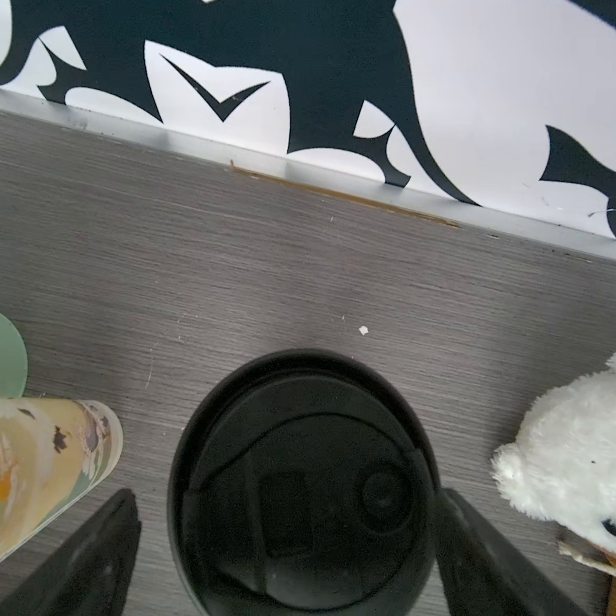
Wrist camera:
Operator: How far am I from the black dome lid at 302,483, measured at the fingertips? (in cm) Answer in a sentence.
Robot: The separation between the fingertips and the black dome lid at 302,483 measures 0.6 centimetres.
